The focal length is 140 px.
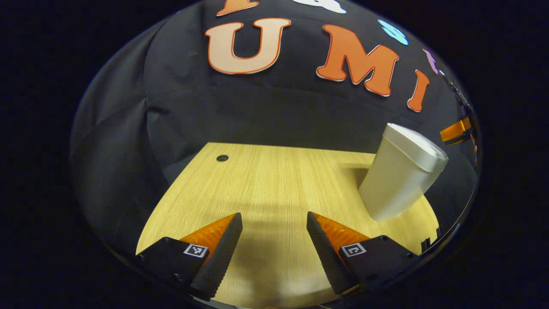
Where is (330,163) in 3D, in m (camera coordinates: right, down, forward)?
(0.248, 0.027, 0.585)

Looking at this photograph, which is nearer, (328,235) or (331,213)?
(328,235)

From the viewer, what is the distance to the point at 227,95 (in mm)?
454

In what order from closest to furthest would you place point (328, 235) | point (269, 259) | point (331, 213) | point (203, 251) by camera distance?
1. point (203, 251)
2. point (328, 235)
3. point (269, 259)
4. point (331, 213)

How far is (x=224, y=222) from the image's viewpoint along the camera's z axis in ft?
0.402

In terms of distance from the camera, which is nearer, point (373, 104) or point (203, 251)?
point (203, 251)

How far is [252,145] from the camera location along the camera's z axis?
2.084 ft

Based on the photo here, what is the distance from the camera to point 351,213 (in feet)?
1.165

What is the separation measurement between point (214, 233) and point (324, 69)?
22.51 inches

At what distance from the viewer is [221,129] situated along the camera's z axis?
560 mm

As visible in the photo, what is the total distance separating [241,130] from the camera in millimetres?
572

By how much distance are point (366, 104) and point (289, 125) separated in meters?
0.352

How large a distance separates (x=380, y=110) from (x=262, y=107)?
51.3cm

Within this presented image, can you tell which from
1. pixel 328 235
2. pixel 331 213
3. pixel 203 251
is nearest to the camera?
pixel 203 251

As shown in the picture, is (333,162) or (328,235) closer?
(328,235)

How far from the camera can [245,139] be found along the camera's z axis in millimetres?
611

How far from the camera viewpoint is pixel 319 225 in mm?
119

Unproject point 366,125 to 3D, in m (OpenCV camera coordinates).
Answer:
(0.407, -0.167, 0.501)

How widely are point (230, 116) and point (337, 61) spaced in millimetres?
491

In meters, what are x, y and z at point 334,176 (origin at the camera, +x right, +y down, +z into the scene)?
(0.237, 0.084, 0.510)

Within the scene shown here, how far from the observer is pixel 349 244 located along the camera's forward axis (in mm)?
76

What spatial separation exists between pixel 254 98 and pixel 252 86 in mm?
55

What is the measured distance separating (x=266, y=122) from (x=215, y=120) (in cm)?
22.0
